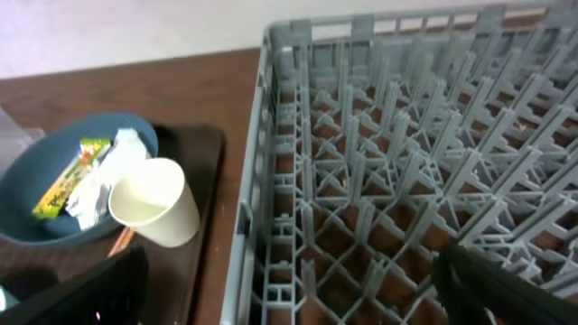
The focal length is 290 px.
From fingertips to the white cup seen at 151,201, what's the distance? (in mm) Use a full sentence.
The Euclidean distance from the gripper fingertips to the white cup seen at 151,201 is 271 millimeters.
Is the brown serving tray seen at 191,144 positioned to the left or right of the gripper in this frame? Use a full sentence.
The lateral correction needed for the brown serving tray seen at 191,144 is to the left.
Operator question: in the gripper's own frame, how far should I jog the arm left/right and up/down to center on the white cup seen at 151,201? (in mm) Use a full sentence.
To line the gripper up with the white cup seen at 151,201 in its own frame, it should move 150 millimeters left and 103 millimeters down.
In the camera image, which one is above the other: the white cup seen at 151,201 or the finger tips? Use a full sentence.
The white cup seen at 151,201 appears above the finger tips in the camera image.
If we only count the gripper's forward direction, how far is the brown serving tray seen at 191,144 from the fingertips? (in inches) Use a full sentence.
The approach-axis offset between the TCP and the brown serving tray seen at 191,144 is 13.1 inches.
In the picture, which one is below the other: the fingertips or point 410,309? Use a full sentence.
In the picture, point 410,309 is below the fingertips.
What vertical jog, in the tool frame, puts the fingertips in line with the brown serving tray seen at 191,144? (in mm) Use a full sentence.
In the gripper frame, the vertical correction needed to align with the brown serving tray seen at 191,144 is 87 millimeters down.
